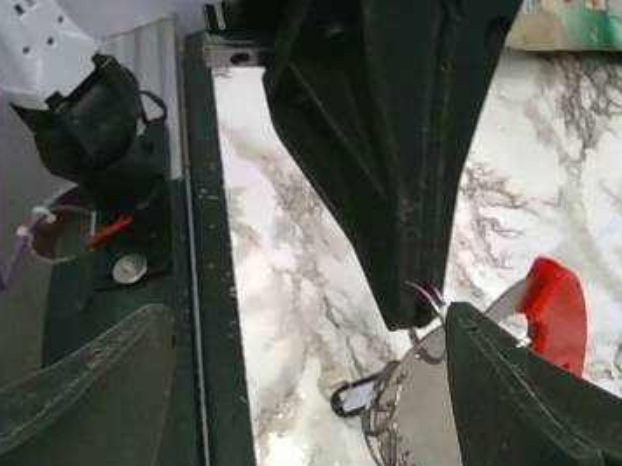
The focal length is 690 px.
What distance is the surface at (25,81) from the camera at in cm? Roughly 49.0 centimeters from the viewpoint.
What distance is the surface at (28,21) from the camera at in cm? Roughly 47.2 centimeters from the viewpoint.
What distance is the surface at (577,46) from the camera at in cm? Roughly 55.7 centimeters from the viewpoint.
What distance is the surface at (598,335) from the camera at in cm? Roughly 42.8 centimeters from the viewpoint.
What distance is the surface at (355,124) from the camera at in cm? Roughly 18.6 centimeters from the viewpoint.
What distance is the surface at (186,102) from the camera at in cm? Roughly 71.7 centimeters from the viewpoint.
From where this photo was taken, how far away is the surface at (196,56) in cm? Somewhere near 76.6 centimeters.
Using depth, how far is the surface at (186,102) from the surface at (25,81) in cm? About 24.0 centimeters apart.
